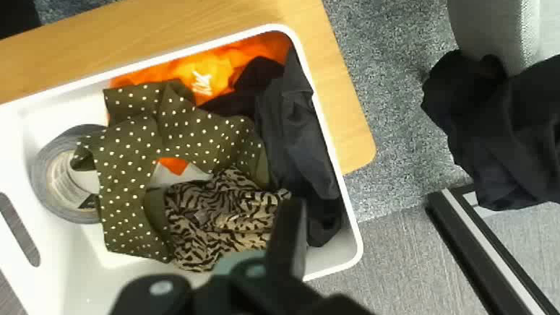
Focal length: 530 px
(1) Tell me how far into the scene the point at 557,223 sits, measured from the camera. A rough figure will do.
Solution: 149 cm.
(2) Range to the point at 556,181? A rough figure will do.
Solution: 52 cm.
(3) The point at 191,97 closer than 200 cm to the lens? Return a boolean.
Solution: True
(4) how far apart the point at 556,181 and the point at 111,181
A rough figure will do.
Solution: 49 cm.
